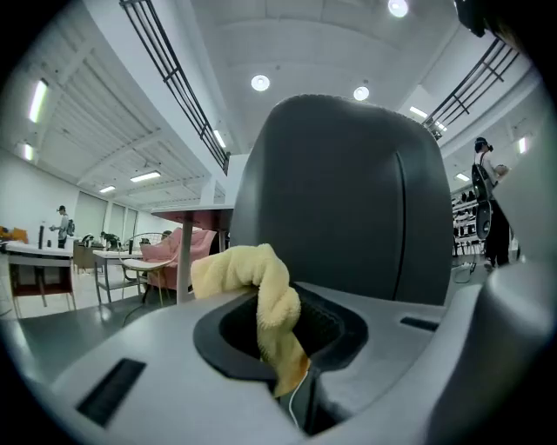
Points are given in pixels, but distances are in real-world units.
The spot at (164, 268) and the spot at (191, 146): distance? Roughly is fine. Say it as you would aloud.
Two hundred twenty-six centimetres.
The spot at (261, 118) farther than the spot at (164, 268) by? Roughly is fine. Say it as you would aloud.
Four hundred thirteen centimetres.
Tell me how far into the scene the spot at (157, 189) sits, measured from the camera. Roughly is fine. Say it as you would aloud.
Three hundred fifty-seven centimetres.
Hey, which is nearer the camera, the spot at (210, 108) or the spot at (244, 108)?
The spot at (210, 108).
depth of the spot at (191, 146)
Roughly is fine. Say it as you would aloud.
Two hundred five centimetres.
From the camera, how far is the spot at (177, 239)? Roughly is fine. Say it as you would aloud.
One hundred forty-eight centimetres.
